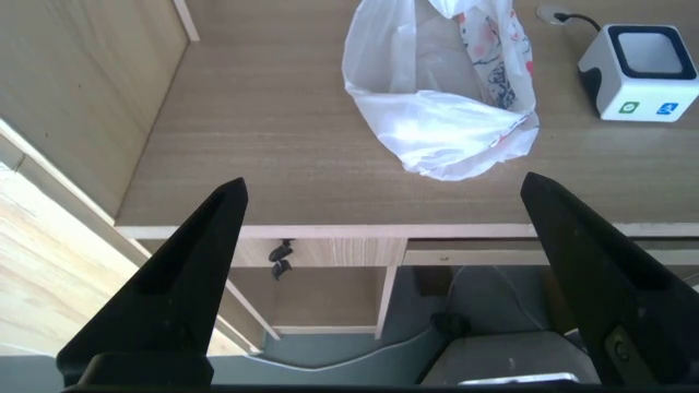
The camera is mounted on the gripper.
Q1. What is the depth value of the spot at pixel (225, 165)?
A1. 412mm or so.

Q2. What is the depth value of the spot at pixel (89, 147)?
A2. 340mm or so.

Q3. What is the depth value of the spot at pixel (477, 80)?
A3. 472mm or so.

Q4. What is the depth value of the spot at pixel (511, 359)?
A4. 902mm or so.

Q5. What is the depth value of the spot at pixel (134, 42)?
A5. 409mm or so.

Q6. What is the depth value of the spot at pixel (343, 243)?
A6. 426mm or so.

